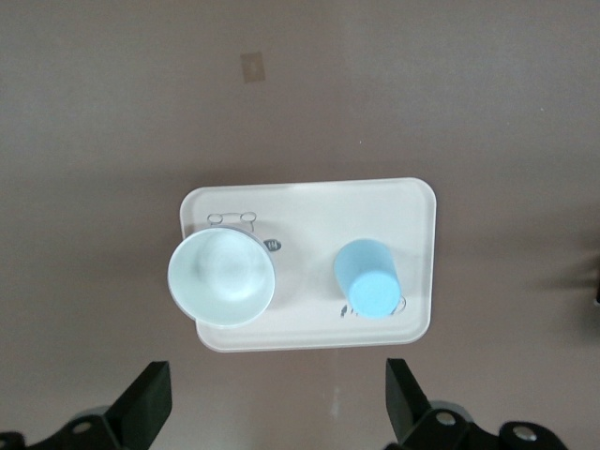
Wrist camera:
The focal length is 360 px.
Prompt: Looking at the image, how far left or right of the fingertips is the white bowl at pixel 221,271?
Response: left by 90 millimetres

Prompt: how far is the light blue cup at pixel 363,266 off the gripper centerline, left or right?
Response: right by 75 millimetres

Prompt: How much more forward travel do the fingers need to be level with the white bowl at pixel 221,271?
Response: 281 millimetres

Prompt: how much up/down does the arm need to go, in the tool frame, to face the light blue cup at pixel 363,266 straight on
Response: up by 2 millimetres

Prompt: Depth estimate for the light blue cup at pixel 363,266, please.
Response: 391 millimetres

